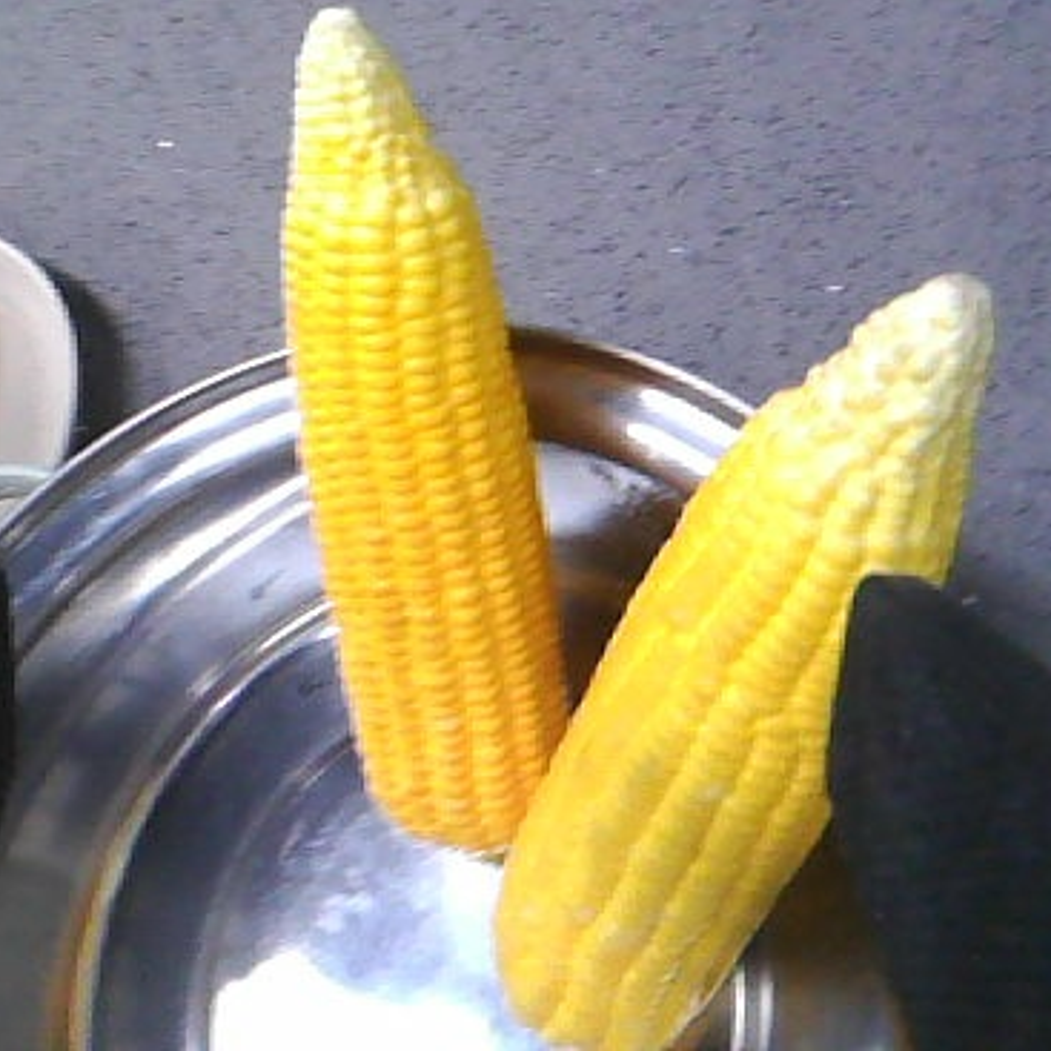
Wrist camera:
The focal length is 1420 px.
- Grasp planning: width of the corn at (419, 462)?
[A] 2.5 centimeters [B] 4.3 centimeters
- B
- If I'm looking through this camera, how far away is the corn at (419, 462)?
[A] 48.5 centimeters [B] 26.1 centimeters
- B
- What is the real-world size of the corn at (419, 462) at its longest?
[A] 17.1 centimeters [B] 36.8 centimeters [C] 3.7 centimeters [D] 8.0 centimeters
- A
